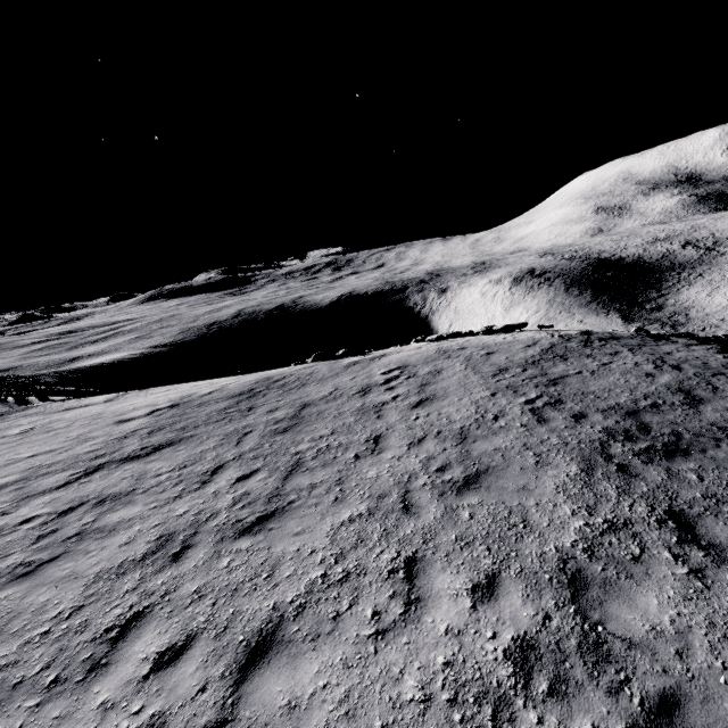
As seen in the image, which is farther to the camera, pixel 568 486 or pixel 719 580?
pixel 568 486

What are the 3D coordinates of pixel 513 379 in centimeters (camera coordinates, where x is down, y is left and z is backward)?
(50, -486, -1184)

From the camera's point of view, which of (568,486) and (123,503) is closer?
(568,486)

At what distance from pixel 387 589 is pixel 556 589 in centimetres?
220

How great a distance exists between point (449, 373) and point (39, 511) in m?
12.2

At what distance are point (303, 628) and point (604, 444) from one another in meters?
6.81

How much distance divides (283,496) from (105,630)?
10.8ft

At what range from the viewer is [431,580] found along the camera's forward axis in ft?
16.7

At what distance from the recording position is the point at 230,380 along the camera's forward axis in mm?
18953

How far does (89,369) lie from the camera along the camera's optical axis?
61969mm

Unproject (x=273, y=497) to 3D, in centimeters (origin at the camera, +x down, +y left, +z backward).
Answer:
(280, 189, -761)

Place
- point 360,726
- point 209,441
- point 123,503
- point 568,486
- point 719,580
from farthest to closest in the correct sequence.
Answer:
1. point 209,441
2. point 123,503
3. point 568,486
4. point 719,580
5. point 360,726

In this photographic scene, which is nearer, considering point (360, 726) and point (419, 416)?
point (360, 726)

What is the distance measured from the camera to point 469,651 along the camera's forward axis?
4133 millimetres

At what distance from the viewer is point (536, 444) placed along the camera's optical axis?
26.2ft

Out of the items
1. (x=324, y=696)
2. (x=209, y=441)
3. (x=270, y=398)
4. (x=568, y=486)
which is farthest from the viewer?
(x=270, y=398)

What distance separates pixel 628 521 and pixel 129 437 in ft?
45.6

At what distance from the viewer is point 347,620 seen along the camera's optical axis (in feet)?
15.5

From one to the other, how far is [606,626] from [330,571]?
3564 millimetres

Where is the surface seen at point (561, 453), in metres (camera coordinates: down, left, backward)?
(1.85, -4.09, -7.54)

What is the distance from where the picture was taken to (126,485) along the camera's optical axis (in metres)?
9.20

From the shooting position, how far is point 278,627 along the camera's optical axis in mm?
4789

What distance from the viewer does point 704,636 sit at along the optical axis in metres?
3.95
